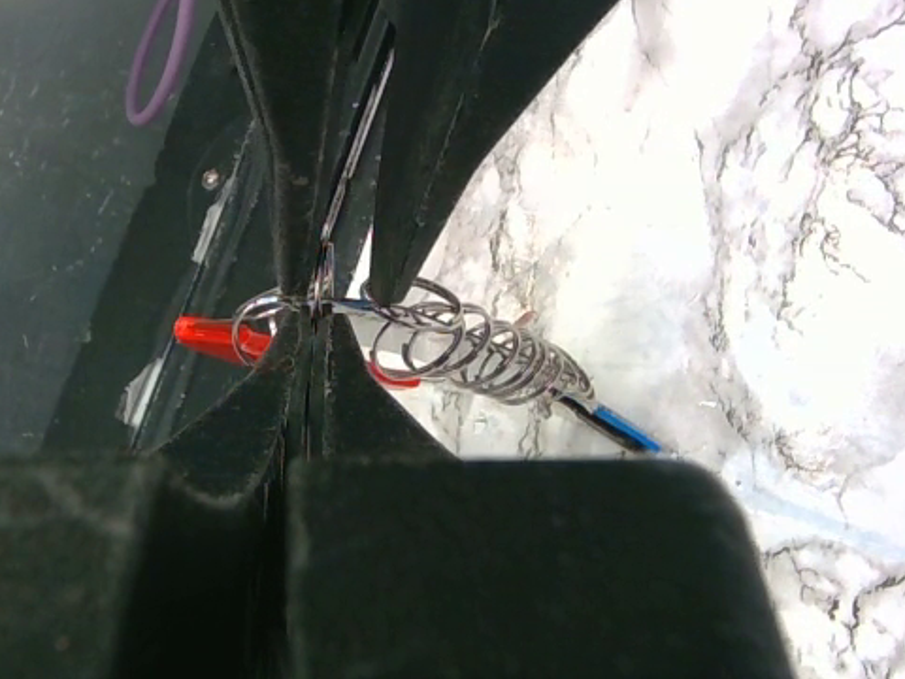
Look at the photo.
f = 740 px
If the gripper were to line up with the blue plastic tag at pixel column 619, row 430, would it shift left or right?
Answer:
Right!
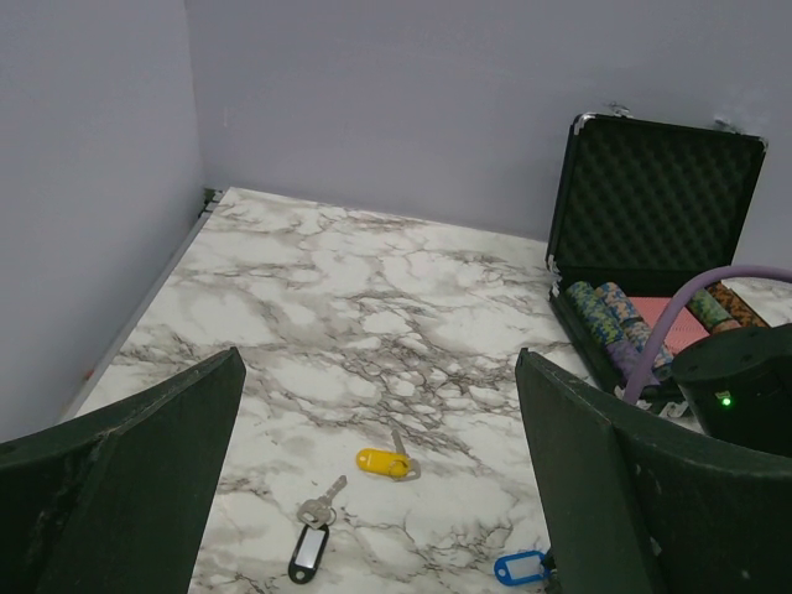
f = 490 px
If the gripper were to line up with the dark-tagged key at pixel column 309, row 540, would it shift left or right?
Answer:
Left!
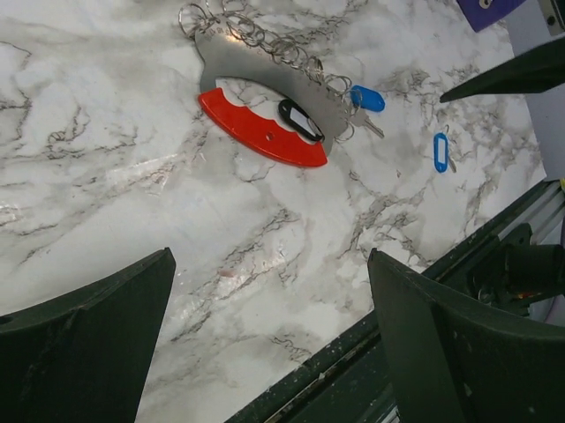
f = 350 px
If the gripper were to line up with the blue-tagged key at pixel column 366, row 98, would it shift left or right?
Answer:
Right!
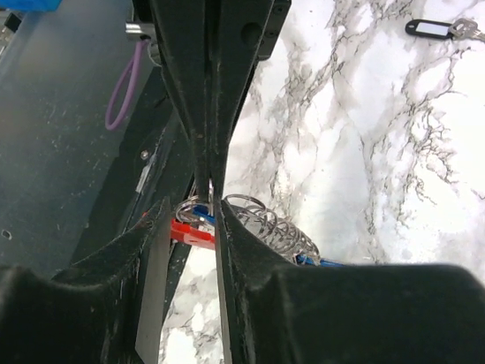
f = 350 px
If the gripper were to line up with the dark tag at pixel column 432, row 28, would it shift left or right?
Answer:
Right!
